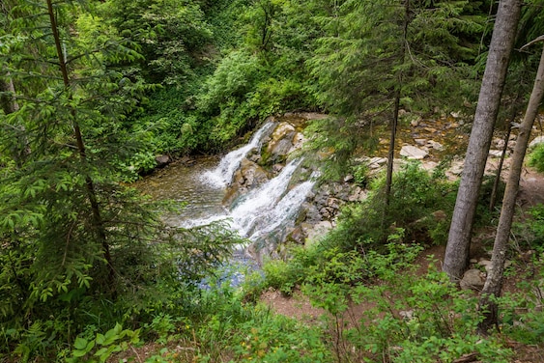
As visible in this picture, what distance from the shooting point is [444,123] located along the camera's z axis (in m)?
12.2

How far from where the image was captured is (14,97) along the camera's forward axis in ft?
9.37

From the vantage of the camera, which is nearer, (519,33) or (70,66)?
(70,66)

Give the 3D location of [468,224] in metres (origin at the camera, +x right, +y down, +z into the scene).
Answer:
(2.93, 0.64, 4.90)

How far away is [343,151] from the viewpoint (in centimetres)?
634

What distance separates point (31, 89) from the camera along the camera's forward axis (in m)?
5.20

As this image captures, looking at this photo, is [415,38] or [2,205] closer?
[2,205]

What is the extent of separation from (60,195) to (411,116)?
5577mm

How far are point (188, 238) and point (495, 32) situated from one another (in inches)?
186

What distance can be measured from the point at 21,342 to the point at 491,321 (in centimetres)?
521

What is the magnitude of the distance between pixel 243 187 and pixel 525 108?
8.76 m

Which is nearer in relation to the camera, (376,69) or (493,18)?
(493,18)

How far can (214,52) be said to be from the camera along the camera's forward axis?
1975 cm

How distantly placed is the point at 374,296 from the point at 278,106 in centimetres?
1238

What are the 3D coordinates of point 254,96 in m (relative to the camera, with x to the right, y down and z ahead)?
(-0.85, -4.10, 15.49)

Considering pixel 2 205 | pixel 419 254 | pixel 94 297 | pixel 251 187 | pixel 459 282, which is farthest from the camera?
pixel 251 187

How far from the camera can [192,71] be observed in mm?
18304

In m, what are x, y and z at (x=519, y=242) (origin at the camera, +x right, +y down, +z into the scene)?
(4.09, 1.02, 5.45)

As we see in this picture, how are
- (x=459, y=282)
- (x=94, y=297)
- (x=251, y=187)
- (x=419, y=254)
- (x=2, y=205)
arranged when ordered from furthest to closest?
(x=251, y=187)
(x=419, y=254)
(x=459, y=282)
(x=94, y=297)
(x=2, y=205)

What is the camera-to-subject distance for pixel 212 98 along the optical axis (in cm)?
1651

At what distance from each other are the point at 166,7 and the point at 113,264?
1686 centimetres

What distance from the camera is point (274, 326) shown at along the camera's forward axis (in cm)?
372

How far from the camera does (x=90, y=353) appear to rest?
3247 millimetres
